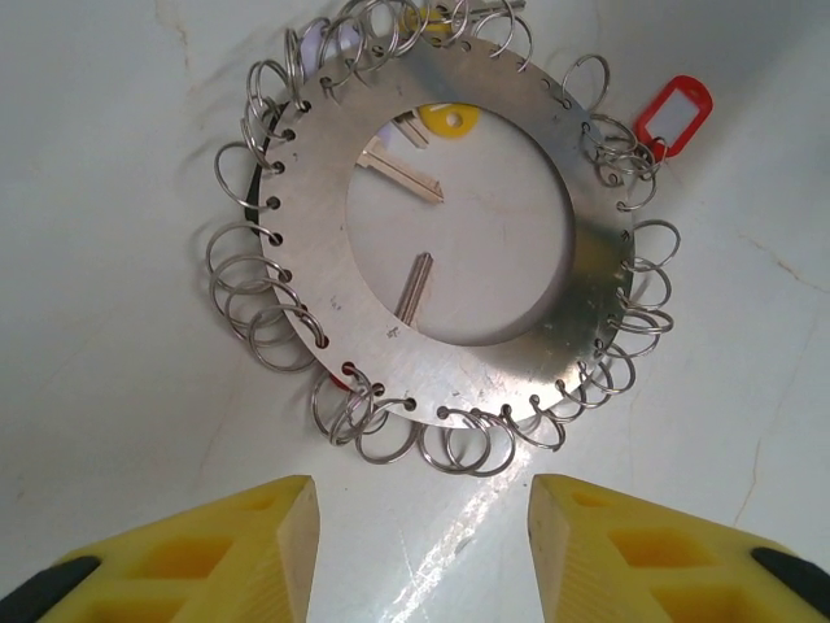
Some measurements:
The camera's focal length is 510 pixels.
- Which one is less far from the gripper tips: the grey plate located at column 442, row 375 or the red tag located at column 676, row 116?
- The grey plate.
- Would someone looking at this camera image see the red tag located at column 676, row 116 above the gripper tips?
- Yes.
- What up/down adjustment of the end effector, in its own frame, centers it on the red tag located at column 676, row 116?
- Up by 53 mm.
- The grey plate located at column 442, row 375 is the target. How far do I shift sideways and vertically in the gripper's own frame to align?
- Right by 7 mm, down by 21 mm.
